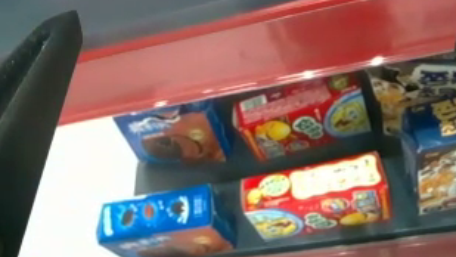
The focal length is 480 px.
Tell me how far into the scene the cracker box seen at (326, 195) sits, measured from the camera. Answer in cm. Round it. 48 centimeters
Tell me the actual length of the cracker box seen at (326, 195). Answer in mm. 144 millimeters
